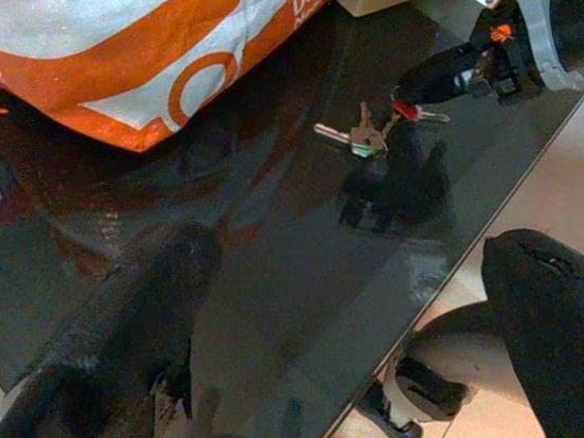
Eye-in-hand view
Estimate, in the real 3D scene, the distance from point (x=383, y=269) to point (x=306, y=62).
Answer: 179 mm
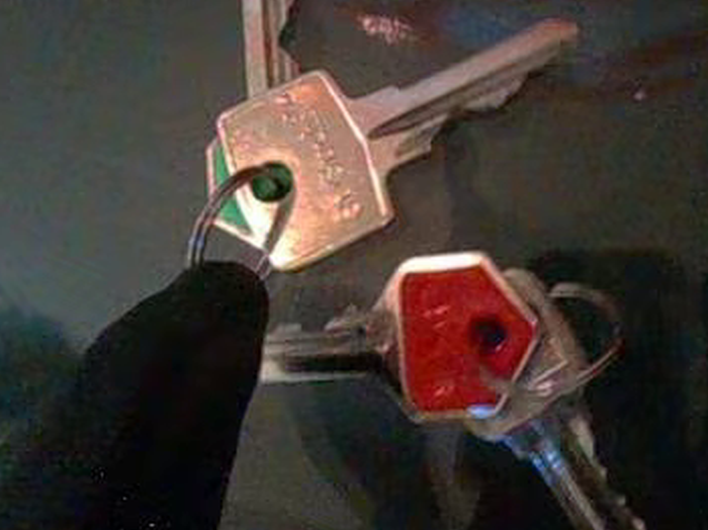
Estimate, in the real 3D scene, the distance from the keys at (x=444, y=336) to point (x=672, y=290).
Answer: 36 mm
